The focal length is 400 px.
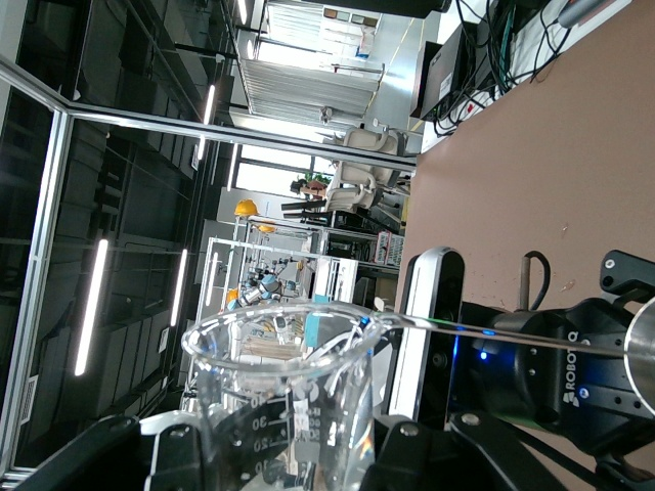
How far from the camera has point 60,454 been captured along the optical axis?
0.088m

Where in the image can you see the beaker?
(281,393)

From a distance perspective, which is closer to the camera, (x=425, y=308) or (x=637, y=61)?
(x=425, y=308)

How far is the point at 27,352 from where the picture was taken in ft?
4.120

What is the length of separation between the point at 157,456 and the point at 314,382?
0.040m

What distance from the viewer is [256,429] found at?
94 mm

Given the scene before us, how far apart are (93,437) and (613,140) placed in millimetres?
611

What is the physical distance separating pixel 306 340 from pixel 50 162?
1.461 meters

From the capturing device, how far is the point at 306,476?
0.096 m

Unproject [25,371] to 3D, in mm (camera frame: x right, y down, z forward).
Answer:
(-989, 405, 1273)

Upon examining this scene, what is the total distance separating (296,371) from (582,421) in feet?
0.658

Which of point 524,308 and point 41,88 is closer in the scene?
point 524,308

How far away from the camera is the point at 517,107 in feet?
2.463

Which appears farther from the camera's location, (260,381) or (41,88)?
(41,88)

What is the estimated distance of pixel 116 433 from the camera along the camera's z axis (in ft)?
0.311

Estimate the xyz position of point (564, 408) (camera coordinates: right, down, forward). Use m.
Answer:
(0.135, 0.093, 0.226)

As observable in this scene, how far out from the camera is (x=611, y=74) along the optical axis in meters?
0.522

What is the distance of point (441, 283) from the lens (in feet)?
0.794
